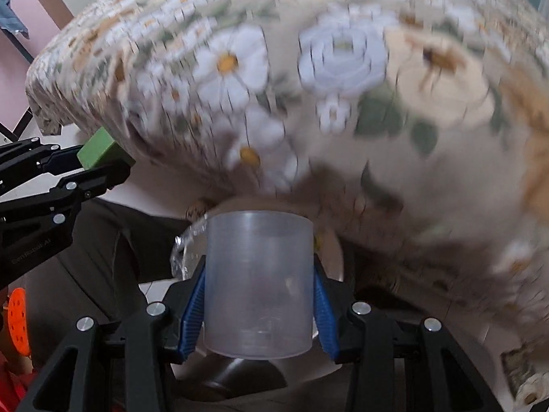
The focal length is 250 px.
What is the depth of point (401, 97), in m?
0.119
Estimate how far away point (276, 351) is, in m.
0.076
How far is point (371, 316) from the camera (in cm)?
7.1
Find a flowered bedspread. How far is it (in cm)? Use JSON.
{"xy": [374, 82], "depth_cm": 12.5}
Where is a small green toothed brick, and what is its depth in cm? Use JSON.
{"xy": [100, 149], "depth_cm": 13.9}
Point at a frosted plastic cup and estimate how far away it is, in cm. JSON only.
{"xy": [259, 283], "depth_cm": 8.3}
